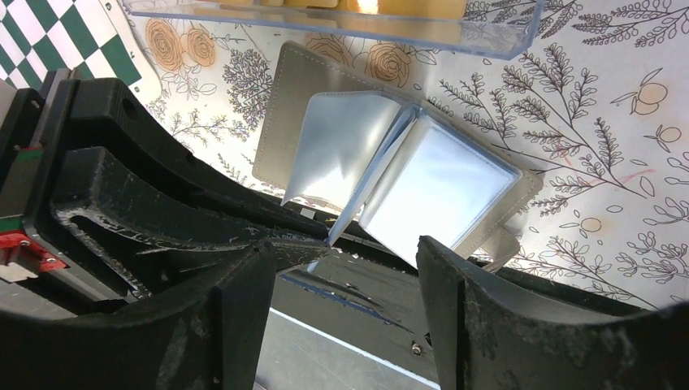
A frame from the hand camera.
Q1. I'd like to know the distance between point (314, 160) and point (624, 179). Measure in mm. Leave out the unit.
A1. 165

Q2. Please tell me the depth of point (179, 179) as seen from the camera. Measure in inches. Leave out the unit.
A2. 5.3

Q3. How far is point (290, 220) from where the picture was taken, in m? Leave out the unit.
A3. 0.174

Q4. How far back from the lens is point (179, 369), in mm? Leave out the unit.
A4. 67

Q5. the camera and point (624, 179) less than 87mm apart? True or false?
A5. False.

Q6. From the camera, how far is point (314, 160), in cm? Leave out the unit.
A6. 22.5

